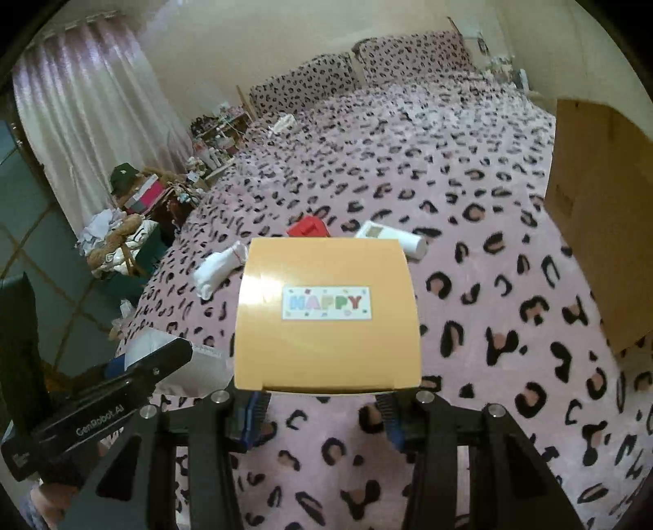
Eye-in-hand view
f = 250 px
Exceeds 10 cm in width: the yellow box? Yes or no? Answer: no
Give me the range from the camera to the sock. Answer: 43.1 cm
